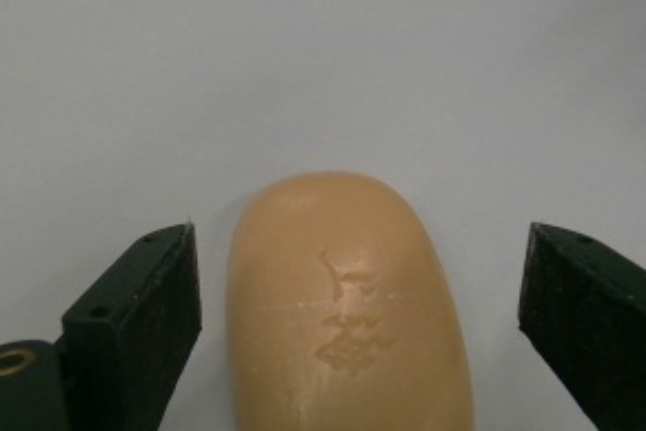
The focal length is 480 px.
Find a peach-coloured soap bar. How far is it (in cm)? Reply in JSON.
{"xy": [351, 389], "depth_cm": 10.4}
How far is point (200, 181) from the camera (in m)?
0.157
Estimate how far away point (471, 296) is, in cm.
14.2
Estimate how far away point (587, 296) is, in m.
0.079
